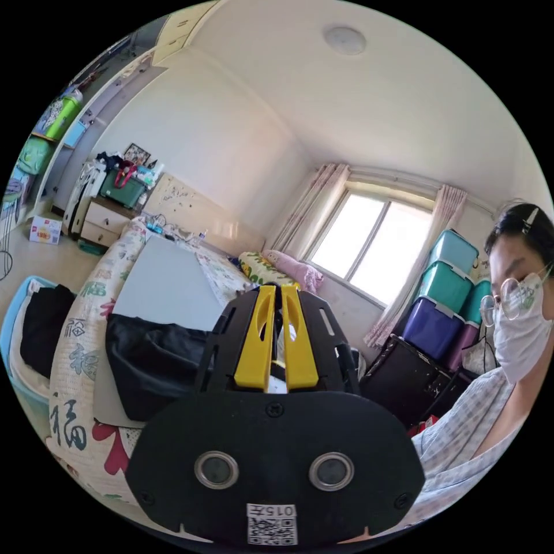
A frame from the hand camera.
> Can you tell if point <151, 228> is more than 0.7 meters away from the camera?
yes
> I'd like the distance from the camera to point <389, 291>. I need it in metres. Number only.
1.89
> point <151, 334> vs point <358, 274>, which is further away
point <358, 274>
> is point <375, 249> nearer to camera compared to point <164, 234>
no
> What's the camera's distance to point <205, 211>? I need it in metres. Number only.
2.24
